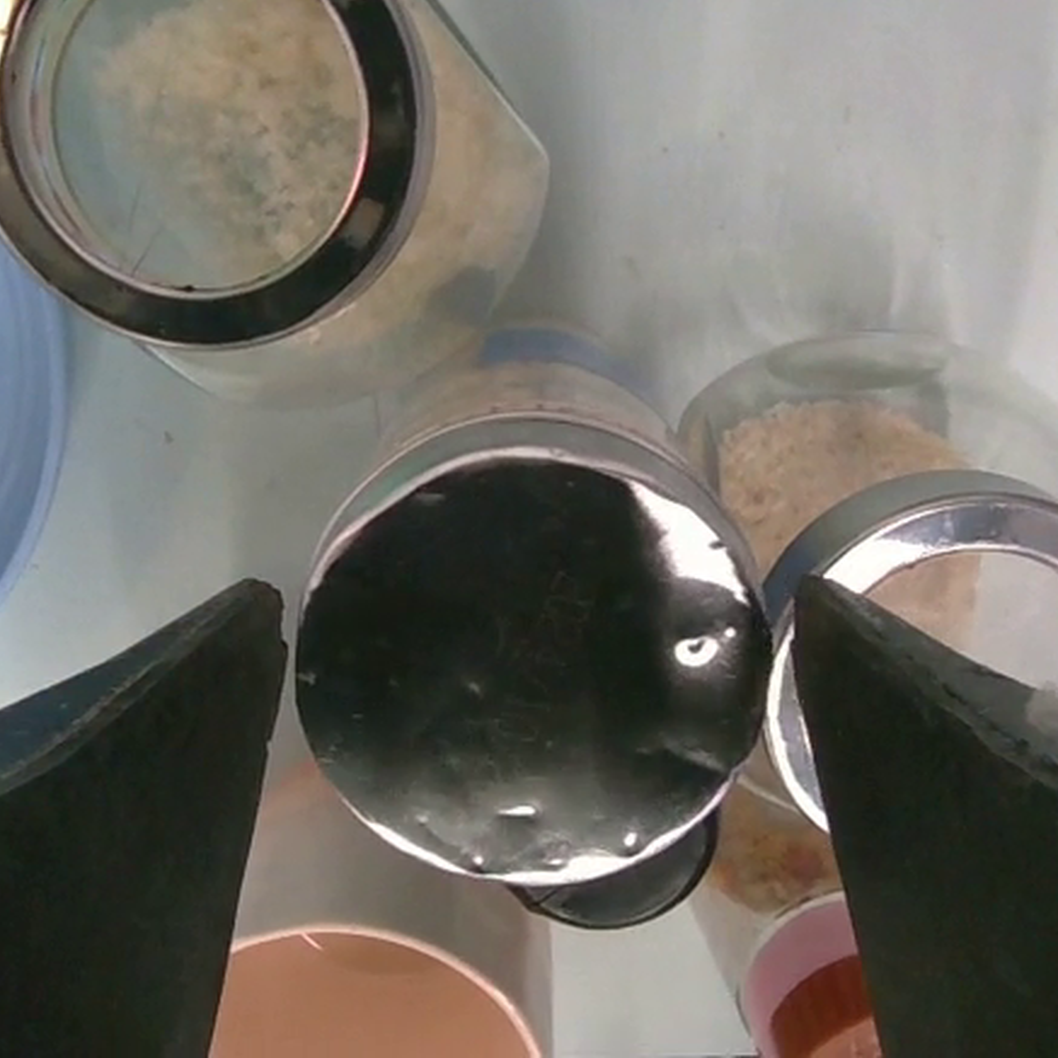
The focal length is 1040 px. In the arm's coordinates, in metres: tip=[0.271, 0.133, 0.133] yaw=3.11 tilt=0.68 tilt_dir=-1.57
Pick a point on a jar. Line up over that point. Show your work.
Jar: pixel (529, 623)
Spot straight below the gripper: (537, 601)
Offset right in the image: about 0.000 m
Offset up in the image: about 0.007 m (measured parallel to the ground, though from here the point appears below the landing spot)
Image right, in the arm's axes = (cos(yaw), sin(yaw)) = (cos(3.11), sin(3.11)) = (-1.000, 0.032)
Image up, in the arm's axes = (-sin(yaw), cos(yaw)) = (-0.032, -1.000)
Move = offset right * image right + offset up * image up = 0.000 * (-1.000, 0.032) + 0.007 * (-0.032, -1.000) = (0.000, -0.007) m
Target = tip + move = (0.271, 0.133) + (0.000, -0.007) = (0.271, 0.126) m
Length of the move = sqrt(0.000^2 + (-0.007)^2) = 0.007 m
Lined up before the move (within 0.02 m)? 0.007 < 0.02, so yes
